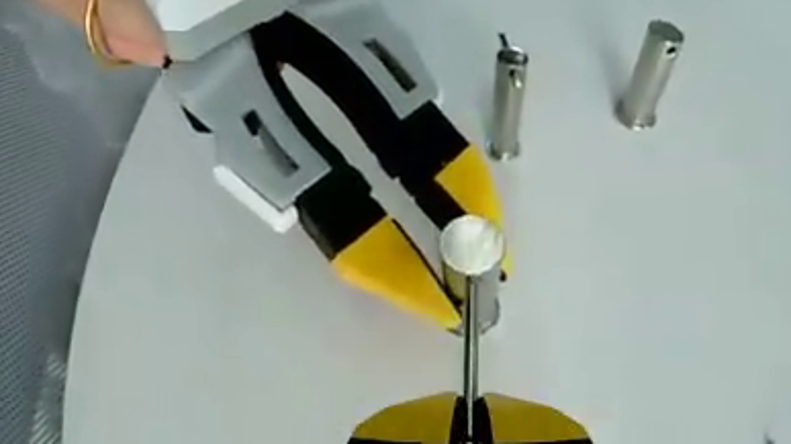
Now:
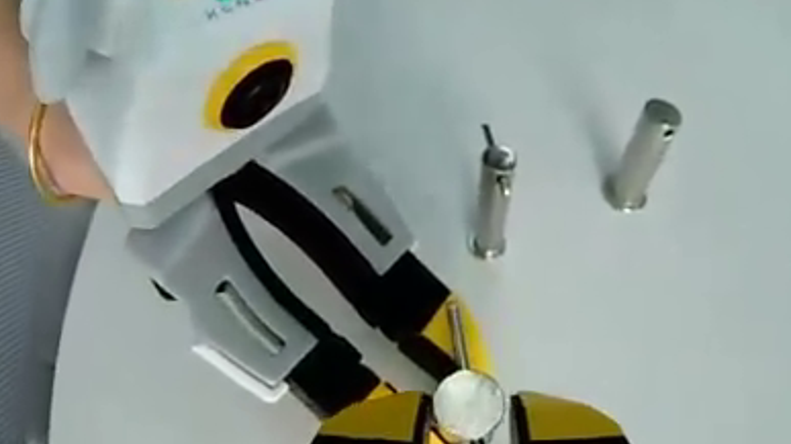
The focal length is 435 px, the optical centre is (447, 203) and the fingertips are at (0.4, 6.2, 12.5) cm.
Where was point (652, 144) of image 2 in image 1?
[657, 62]
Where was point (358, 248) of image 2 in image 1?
[382, 92]
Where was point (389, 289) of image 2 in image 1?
[408, 138]
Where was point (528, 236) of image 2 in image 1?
[540, 140]
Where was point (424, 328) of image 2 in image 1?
[437, 174]
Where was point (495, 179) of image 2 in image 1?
[508, 73]
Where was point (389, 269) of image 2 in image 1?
[410, 114]
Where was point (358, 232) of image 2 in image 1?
[384, 79]
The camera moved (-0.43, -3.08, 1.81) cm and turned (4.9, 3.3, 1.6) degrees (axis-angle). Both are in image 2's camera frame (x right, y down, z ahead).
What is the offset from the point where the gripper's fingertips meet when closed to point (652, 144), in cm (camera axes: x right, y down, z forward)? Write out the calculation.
Match in image 1: (657, 62)
Lens distortion: too large to triangulate
Depth by eye ≈ 18.7 cm
Right of the camera ≈ 9.6 cm
Down from the camera ≈ -2.8 cm
Offset = (right, down, depth) - fingertips = (9.6, -2.8, 18.7) - (0.4, 6.2, 12.5) = (9.2, -9.0, 6.2) cm
Between the fingers? no
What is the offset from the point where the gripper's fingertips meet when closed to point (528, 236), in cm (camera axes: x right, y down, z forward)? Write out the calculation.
Match in image 1: (540, 140)
Lens distortion: small
Without the rotation = (540, 140) rotated by (-4.9, -3.3, -1.6) degrees = (512, 176)
Disparity in y = 176 - 236 = -60 px
Pixels from centre = 176 - 203 = -27 px
Depth = (focal length × move down - pixels from centre × move ahead) / disparity = (435 × (-3.08) - (-27) × 1.81) / (-60) = (-1339.8 - (-48.87)) / (-60) = -1290.93 / (-60) = 21.5 cm
Right of the camera = (x - centre x) × depth / focal length = (528 - 447) × 21.5 / 435 = 4.0 cm
Down from the camera = (y - centre y) × depth / focal length = (236 - 203) × 21.5 / 435 = 1.6 cm
Offset = (right, down, depth) - fingertips = (4.0, 1.6, 21.5) - (0.4, 6.2, 12.5) = (3.6, -4.6, 9.0) cm
Between the fingers? no
